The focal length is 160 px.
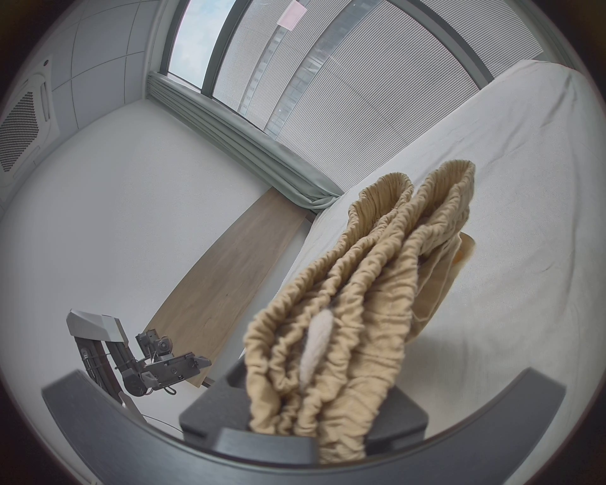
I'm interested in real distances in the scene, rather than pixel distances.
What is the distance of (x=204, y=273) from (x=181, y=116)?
1.563 meters

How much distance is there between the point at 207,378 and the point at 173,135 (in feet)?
6.131

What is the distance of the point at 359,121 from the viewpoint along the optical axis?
2.949 ft

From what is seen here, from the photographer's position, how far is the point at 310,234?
118.0 cm

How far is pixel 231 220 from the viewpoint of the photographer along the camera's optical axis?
108.7 centimetres

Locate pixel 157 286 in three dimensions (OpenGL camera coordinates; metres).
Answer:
(-0.790, -0.237, -0.695)

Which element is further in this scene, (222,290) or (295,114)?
(295,114)

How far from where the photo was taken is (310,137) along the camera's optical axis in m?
1.109

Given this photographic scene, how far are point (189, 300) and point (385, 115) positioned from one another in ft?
5.226

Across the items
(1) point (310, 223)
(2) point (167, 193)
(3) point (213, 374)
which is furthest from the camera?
(1) point (310, 223)

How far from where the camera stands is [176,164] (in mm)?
1005

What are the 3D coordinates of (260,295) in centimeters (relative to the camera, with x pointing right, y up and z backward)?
(-25.6, -32.2, -95.9)

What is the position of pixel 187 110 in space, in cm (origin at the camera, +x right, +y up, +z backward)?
(-105.3, 120.8, -103.8)

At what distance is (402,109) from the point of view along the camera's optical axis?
0.731m

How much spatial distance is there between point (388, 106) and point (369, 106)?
0.381ft

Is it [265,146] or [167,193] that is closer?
[167,193]

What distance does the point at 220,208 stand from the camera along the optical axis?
107.4cm

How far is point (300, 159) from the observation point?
1.190 m

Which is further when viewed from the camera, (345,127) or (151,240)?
(345,127)

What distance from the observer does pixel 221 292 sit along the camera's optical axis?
850 mm

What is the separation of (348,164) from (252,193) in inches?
30.75

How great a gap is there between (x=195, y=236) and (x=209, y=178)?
513 millimetres

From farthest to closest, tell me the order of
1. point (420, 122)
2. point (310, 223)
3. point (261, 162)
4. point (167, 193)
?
point (310, 223) → point (261, 162) → point (167, 193) → point (420, 122)
